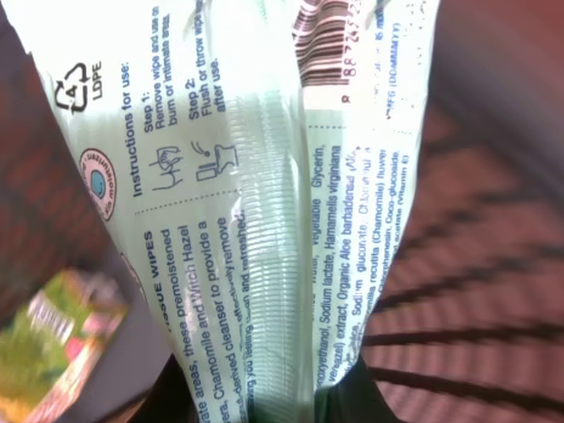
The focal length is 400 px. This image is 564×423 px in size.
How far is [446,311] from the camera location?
24.3cm

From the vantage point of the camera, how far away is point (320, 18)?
0.066 m

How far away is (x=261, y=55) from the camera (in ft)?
0.200

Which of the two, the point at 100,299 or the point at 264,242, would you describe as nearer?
the point at 264,242

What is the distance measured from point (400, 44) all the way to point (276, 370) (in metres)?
0.055

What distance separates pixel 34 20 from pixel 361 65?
2.05 inches

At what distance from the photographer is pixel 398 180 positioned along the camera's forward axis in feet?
0.213

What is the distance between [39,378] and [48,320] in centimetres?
4.2

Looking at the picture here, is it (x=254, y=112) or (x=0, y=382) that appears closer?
(x=254, y=112)

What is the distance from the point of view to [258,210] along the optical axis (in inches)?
2.33

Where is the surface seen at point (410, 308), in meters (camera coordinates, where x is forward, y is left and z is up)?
(0.271, -0.086, -0.065)

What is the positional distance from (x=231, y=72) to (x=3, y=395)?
315 mm

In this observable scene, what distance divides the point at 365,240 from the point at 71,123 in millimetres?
49

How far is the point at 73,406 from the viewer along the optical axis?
0.305m

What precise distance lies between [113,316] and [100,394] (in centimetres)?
6.6

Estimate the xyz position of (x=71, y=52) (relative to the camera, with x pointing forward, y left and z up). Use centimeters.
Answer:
(5.8, 3.2, 2.4)

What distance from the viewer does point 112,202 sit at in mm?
59

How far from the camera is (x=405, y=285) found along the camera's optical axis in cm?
26.8

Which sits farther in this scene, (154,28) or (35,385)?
(35,385)

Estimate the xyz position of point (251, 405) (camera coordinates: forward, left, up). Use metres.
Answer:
(0.060, 0.005, -0.030)

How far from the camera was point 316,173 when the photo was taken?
0.062 meters
